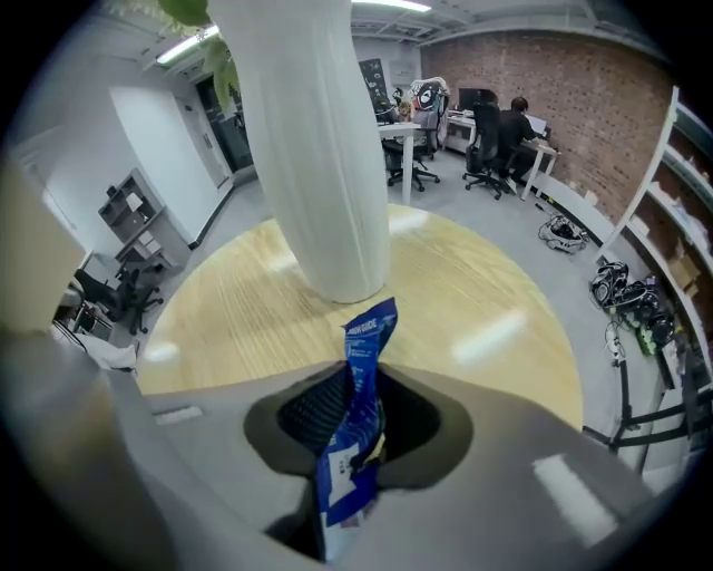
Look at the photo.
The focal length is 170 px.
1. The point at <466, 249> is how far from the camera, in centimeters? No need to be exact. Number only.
20
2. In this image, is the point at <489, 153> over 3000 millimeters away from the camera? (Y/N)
N
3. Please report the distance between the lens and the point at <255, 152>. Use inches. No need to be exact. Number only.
3
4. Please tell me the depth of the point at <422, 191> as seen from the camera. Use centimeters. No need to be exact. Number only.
177
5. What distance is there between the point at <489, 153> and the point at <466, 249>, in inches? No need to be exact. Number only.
85
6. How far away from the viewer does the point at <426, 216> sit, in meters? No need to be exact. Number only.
0.25
